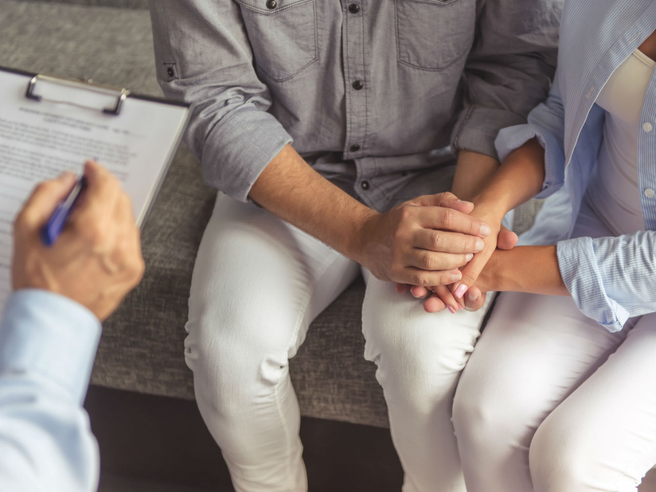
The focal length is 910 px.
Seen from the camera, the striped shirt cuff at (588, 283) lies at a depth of 105.6 cm.
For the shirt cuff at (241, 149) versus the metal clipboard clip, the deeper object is the shirt cuff.
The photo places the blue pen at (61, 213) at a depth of 77.9 cm.
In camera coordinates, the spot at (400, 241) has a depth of 108.5 cm.
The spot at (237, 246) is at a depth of 118.1 cm.
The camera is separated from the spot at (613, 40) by 104.4 cm.
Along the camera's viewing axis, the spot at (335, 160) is 130.0 cm out.
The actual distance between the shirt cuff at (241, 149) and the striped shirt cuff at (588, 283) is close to 45.0 cm.
